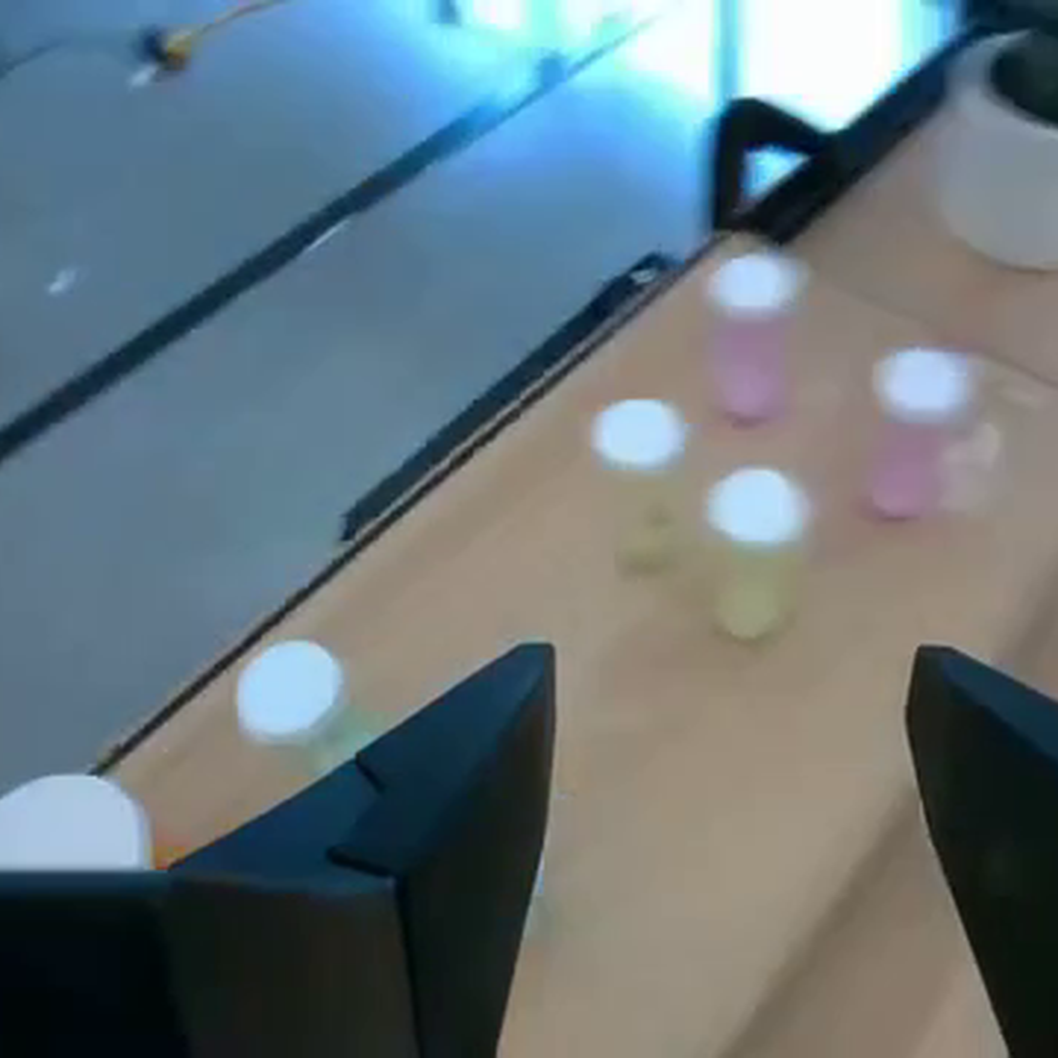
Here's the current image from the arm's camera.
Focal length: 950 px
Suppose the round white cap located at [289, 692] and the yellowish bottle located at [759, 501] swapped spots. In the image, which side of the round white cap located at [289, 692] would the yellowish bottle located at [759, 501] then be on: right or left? left
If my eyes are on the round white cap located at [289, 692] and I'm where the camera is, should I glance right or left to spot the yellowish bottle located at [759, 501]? right
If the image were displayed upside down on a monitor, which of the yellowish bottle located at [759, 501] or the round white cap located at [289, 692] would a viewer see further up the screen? the round white cap
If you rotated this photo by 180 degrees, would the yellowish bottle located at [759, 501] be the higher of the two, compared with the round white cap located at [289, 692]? no
